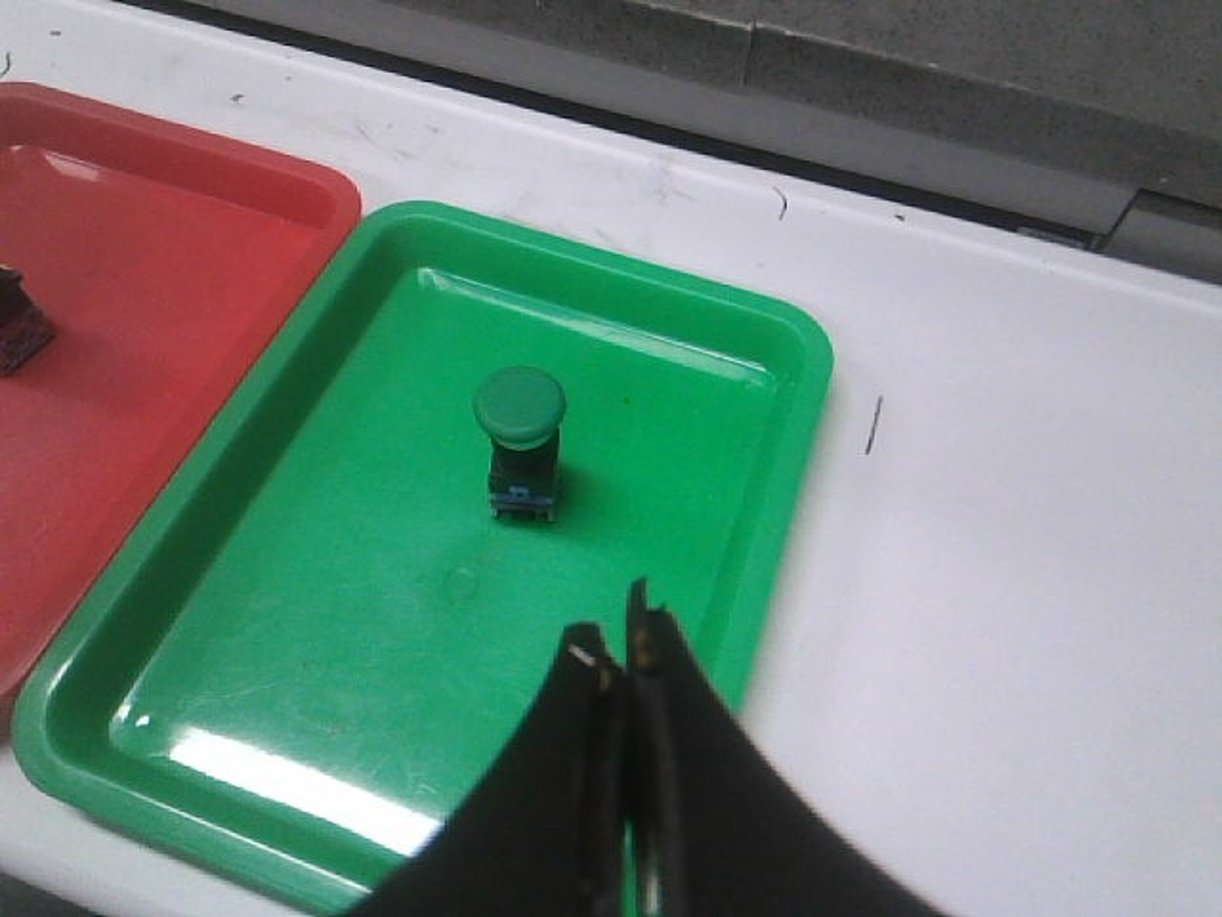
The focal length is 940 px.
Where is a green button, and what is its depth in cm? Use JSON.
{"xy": [520, 400], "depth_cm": 38.4}
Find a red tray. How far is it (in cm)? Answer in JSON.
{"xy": [167, 243], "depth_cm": 52.1}
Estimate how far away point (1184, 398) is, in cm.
49.8
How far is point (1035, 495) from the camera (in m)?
0.46
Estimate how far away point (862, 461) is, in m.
0.47
